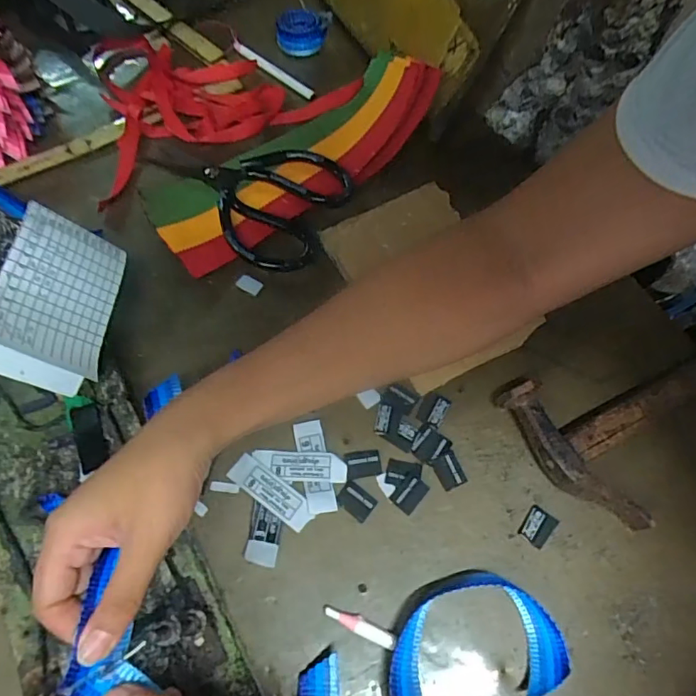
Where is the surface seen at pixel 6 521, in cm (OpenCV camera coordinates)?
(-20.9, 10.6, 31.4)

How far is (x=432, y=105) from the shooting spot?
1.552 ft

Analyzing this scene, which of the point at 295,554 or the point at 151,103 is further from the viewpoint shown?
the point at 151,103

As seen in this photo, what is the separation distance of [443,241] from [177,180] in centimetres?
26.6

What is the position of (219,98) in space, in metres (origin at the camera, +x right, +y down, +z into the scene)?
(-0.126, -0.245, 0.502)

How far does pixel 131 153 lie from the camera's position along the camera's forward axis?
18.11 inches

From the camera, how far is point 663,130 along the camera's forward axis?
209 millimetres

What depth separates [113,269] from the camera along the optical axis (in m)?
0.33

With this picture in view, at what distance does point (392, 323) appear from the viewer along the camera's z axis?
0.981ft

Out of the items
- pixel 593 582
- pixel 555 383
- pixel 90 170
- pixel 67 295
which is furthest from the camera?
pixel 90 170

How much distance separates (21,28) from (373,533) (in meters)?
0.65

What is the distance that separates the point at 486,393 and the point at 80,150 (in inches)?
16.62

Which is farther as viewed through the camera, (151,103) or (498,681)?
(151,103)

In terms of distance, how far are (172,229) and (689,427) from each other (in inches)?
16.75

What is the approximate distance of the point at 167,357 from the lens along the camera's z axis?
15.13 inches

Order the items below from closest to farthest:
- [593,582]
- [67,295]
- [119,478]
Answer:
[119,478] → [67,295] → [593,582]

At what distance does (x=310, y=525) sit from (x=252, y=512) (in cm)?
4.0

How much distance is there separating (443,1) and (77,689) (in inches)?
24.13

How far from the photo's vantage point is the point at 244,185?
456 millimetres

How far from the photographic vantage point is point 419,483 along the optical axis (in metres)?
0.35

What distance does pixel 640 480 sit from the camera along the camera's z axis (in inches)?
14.36

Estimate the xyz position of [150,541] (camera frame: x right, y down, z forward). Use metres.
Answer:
(-0.098, 0.096, 0.253)

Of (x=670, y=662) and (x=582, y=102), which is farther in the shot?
(x=582, y=102)
